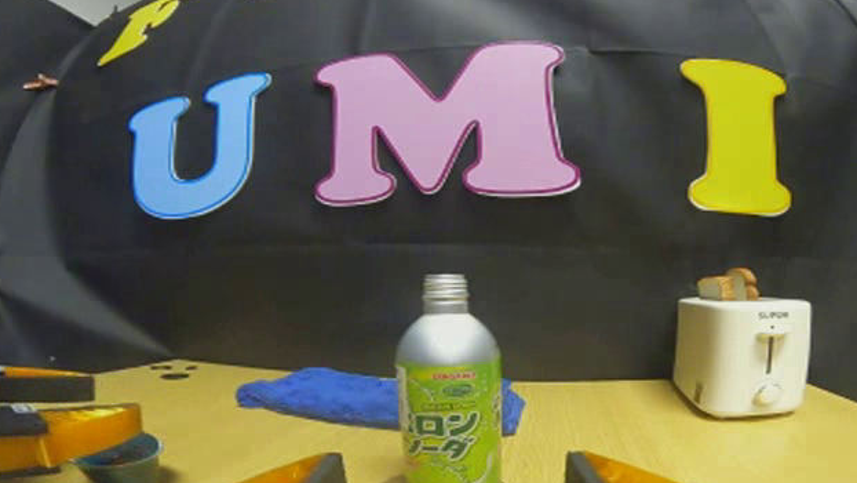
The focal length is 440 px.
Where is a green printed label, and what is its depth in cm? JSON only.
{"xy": [449, 395], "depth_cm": 25.6}
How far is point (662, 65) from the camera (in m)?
0.51
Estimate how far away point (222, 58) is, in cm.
58.9
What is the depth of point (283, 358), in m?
0.70
